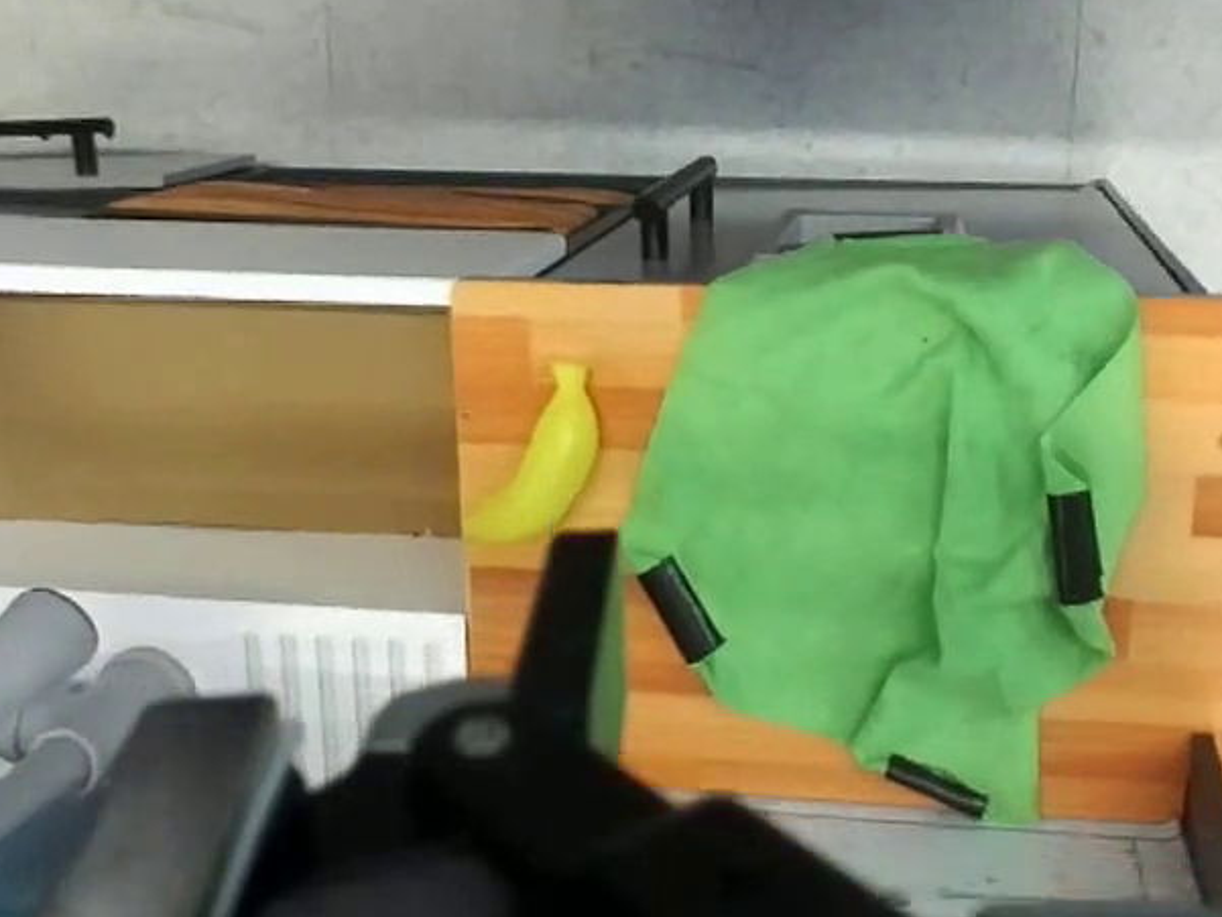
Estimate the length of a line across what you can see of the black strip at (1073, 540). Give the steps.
Actual size ≈ 4.8 cm
Opposite edges: (1067, 493), (1082, 606)
Size in the image = √((1082 - 1067)² + (606 - 493)²) = 114 px
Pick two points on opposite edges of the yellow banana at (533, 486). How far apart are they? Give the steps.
Actual size ≈ 8.2 cm
Opposite edges: (499, 544), (589, 394)
Size in the image = √((589 - 499)² + (544 - 394)²) = 175 px
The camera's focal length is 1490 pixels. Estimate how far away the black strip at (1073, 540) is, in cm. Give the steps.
Distance from the camera = focal length · actual size / size in the image = 1490 · 4.8 / 114 = 62.7 cm
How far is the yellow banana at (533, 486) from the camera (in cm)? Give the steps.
Distance from the camera = focal length · actual size / size in the image = 1490 · 8.2 / 175 = 69.8 cm
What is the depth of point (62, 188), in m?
1.07
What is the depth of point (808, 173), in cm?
120.7
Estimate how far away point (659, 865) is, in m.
0.09
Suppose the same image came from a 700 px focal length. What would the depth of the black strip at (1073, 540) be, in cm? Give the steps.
Distance from the camera = focal length · actual size / size in the image = 700 · 4.8 / 114 = 29.5 cm
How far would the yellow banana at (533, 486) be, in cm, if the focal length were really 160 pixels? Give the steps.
Distance from the camera = focal length · actual size / size in the image = 160 · 8.2 / 175 = 7.5 cm
